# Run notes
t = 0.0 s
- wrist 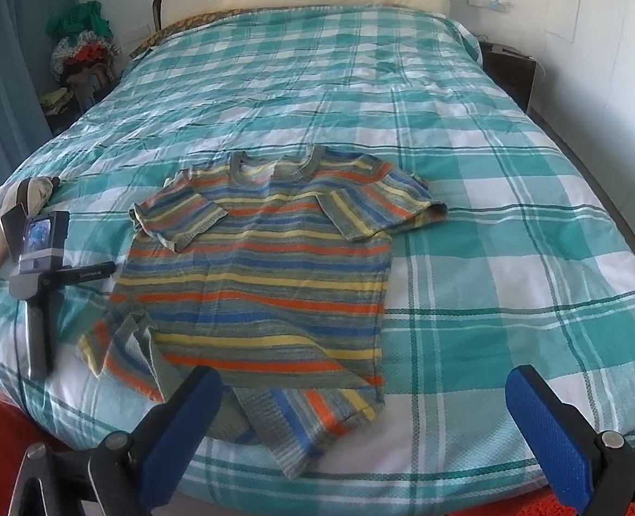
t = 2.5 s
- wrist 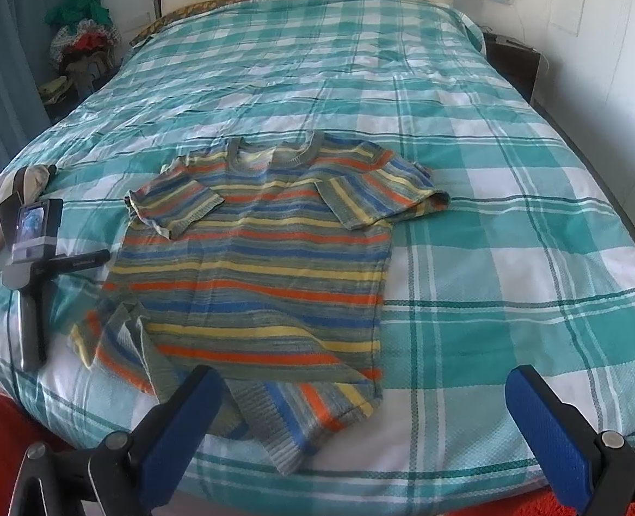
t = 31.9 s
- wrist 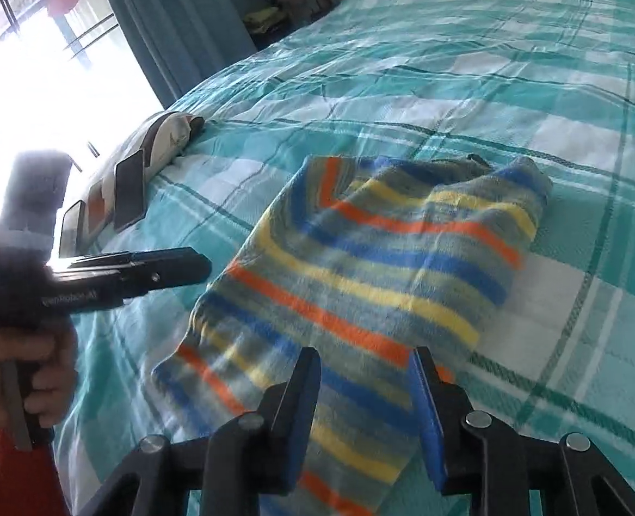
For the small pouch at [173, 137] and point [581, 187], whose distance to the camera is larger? The small pouch at [173, 137].
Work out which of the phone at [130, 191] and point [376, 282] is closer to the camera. Point [376, 282].
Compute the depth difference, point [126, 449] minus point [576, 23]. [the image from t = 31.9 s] Roughly -23.2 cm.
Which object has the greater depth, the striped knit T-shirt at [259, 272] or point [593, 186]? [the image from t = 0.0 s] Point [593, 186].
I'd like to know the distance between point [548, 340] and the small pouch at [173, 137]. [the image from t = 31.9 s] Roughly 65.2 cm.
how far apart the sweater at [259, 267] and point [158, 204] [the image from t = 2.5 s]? Roughly 23.5 cm.
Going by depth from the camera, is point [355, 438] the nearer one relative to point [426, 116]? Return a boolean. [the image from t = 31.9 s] True
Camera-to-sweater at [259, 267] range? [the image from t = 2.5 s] Roughly 36.7 cm.
